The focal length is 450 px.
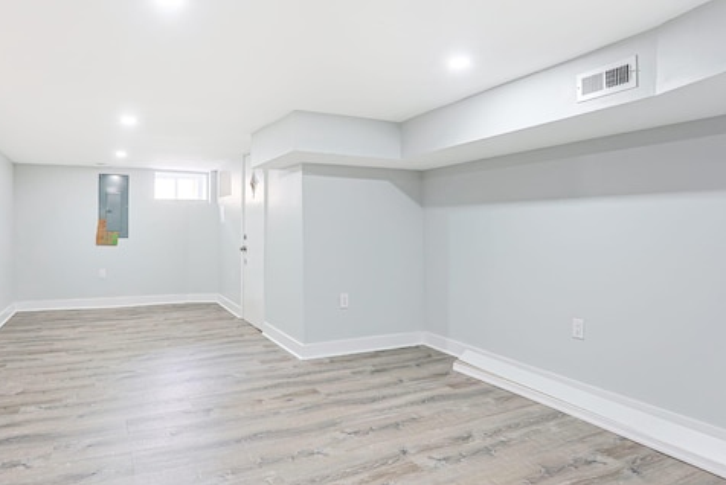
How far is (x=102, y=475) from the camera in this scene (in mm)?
2103

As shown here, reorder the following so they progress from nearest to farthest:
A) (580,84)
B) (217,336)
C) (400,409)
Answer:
(580,84), (400,409), (217,336)

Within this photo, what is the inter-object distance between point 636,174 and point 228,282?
17.4ft

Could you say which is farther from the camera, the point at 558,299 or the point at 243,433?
the point at 558,299

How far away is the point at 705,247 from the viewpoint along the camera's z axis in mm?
2712

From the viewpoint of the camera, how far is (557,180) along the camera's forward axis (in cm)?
347

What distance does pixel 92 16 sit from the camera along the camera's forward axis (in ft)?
6.30

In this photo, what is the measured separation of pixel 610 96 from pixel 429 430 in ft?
6.91

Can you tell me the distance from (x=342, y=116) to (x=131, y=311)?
4457 millimetres

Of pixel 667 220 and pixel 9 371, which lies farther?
pixel 9 371

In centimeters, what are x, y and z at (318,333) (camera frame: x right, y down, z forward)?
(-44, 85, 422)

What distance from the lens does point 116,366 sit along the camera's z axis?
3.75m

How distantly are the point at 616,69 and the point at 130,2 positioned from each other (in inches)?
93.0

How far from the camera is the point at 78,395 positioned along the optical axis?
10.1ft

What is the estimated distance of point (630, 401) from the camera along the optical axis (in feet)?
9.92

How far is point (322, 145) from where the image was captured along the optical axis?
3.69 m

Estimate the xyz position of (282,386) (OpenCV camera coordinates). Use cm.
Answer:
(-62, 109, 342)

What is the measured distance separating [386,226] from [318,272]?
0.87 metres

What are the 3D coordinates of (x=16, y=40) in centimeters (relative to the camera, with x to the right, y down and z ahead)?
(-178, -104, 212)

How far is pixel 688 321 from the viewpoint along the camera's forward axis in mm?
2772

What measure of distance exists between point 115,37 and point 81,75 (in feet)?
2.39

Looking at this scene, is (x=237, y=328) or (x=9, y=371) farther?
(x=237, y=328)

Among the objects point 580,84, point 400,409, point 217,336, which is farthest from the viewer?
point 217,336
